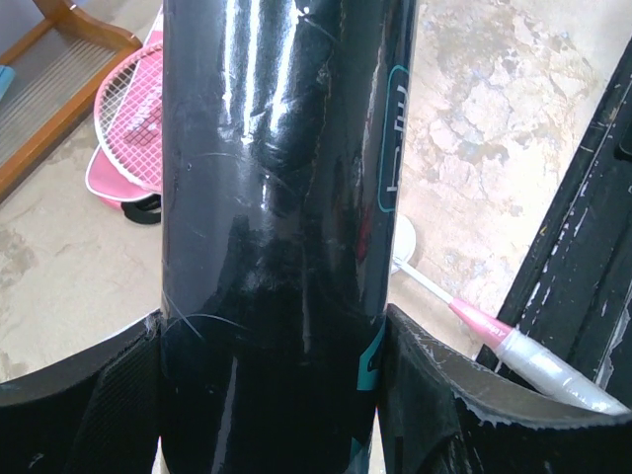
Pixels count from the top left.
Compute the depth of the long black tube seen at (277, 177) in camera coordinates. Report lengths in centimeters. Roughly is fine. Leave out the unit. 9
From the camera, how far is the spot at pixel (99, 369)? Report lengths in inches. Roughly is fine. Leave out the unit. 3
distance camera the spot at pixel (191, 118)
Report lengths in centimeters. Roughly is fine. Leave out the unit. 9
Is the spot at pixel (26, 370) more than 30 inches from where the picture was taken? No.
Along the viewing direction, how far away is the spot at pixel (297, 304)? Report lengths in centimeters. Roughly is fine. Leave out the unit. 10
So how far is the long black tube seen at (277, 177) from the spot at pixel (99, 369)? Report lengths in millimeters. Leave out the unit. 54
